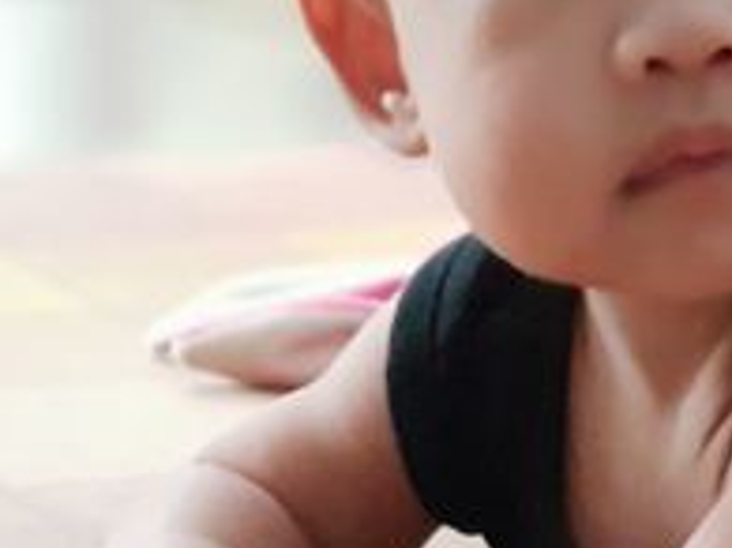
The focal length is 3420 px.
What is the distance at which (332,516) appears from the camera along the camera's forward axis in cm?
93

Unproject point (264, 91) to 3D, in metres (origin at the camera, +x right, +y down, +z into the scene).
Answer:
(-0.08, -0.15, 2.84)

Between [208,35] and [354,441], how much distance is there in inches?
87.7

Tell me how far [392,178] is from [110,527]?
0.67 metres

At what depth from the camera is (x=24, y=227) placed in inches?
61.4

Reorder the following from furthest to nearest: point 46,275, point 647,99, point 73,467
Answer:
point 46,275 > point 73,467 > point 647,99

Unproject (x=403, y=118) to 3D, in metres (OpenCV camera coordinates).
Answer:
(0.01, -0.04, 0.87)

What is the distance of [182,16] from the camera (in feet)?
10.7

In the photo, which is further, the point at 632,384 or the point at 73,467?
the point at 73,467

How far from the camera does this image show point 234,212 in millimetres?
1605

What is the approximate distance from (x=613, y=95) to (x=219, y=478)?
8.8 inches

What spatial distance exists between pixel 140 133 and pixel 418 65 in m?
1.79

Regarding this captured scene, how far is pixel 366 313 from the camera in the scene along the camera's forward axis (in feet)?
3.97

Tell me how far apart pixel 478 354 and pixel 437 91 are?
12 cm

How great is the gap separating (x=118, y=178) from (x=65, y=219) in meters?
0.10

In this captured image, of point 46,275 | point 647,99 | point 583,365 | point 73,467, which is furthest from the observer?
point 46,275

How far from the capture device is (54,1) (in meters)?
3.40

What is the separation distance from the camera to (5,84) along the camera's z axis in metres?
2.83

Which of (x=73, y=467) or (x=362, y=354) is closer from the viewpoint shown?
(x=362, y=354)

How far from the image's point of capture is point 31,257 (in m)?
1.49

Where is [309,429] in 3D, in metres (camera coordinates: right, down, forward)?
(-0.02, 0.04, 0.94)

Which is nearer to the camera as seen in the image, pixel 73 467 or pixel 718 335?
pixel 718 335

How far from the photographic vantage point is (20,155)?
2469mm
